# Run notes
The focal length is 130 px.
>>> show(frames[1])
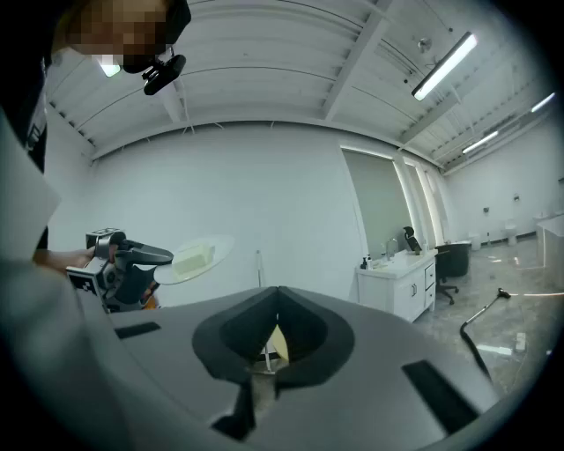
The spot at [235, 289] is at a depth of 110 centimeters.
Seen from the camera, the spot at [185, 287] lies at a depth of 103 centimeters.
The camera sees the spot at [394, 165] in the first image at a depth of 210 centimeters.
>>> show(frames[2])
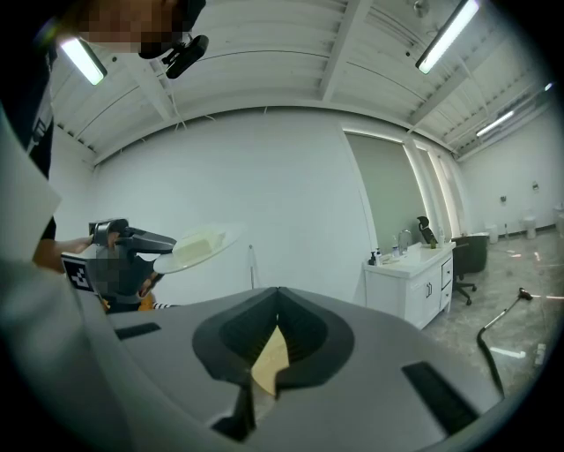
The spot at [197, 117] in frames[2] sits 124 centimeters from the camera.
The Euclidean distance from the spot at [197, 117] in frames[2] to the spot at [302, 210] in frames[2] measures 173 centimeters.
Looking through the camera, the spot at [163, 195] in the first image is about 117 centimeters away.
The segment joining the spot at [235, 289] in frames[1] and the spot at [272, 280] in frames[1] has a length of 35 centimeters.
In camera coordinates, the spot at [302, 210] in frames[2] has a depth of 118 centimeters.
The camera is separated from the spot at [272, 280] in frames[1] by 117 centimeters.
